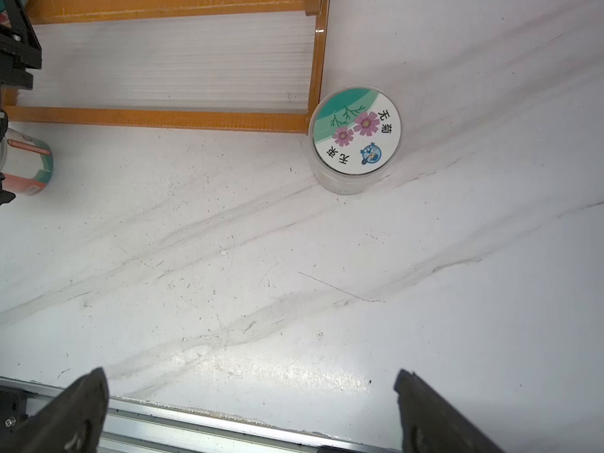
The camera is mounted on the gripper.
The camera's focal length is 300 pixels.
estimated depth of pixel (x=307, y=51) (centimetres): 38.1
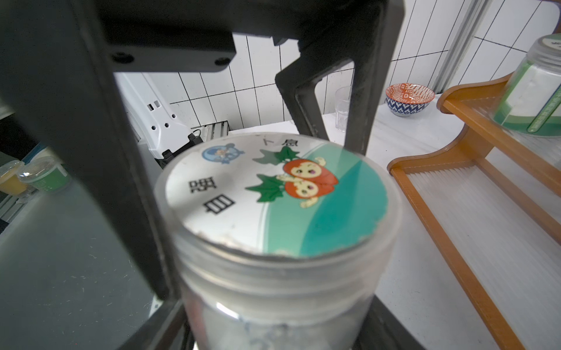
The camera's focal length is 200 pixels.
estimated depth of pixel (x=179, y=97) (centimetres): 59.0
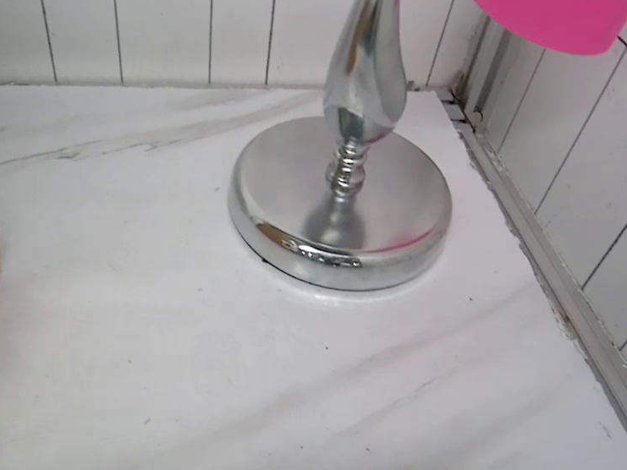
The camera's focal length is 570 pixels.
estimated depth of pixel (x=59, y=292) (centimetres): 31.2
